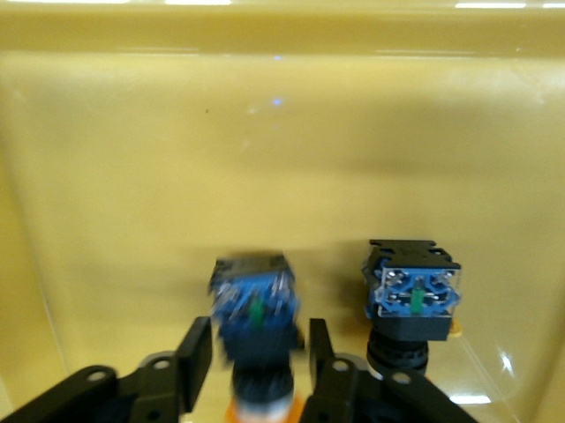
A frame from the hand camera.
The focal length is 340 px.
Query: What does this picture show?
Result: A black two-fingered gripper is positioned around one of two blue-and-black push-button switch components inside a yellow bin.
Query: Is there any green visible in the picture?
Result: Yes, there is.
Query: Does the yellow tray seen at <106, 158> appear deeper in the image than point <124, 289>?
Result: No
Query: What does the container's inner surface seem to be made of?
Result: It seems to be made of smooth, shiny plastic.
